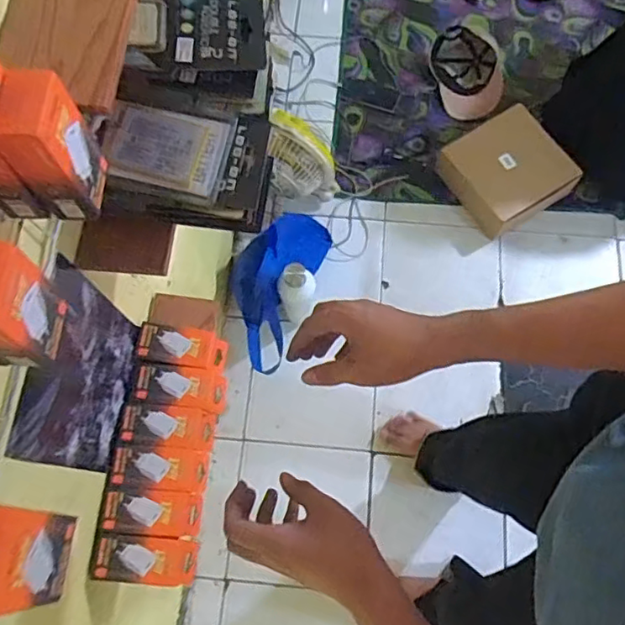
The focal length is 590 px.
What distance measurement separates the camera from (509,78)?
169.9 cm

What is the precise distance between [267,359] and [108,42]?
88.9cm

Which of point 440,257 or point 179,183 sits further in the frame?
point 440,257

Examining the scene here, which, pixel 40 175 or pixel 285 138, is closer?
pixel 40 175

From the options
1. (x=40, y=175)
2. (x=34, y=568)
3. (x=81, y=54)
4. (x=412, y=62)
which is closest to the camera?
(x=34, y=568)

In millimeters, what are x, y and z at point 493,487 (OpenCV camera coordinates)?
(322, 312, 1050)

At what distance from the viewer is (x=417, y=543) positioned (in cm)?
127.7

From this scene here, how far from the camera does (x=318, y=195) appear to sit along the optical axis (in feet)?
5.110

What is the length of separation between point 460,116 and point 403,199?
1.079 feet

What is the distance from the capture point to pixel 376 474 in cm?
133.4

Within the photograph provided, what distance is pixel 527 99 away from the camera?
5.571 feet

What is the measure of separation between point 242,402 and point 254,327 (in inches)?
8.15

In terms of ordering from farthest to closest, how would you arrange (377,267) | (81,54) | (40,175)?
(377,267) > (81,54) > (40,175)

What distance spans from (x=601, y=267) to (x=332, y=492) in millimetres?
891

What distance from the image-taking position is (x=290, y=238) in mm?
1364

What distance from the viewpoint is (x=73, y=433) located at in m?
0.675

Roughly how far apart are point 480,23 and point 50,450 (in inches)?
66.21

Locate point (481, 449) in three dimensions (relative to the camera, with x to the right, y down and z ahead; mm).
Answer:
(305, 246, 1061)

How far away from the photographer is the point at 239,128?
23.37 inches

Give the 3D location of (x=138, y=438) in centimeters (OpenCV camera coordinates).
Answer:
(-23.5, 17.0, 79.4)

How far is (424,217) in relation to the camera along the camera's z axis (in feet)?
5.108

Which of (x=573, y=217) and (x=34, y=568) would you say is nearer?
(x=34, y=568)

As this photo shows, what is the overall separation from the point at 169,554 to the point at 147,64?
0.583 metres
